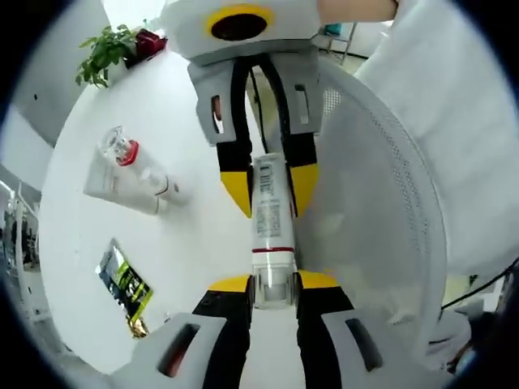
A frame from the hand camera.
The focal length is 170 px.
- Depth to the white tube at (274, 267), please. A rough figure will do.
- From the lens, the white tube at (274, 267) is about 10 centimetres away.
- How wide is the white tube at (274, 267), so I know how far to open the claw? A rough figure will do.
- Edge to edge, the white tube at (274, 267) spans 3 centimetres.
